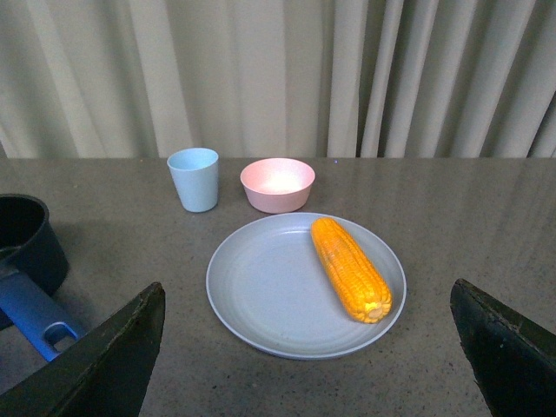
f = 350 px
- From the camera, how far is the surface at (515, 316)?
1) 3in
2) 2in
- 1
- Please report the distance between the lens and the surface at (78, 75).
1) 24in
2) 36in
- 1
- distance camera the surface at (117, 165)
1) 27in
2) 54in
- 1
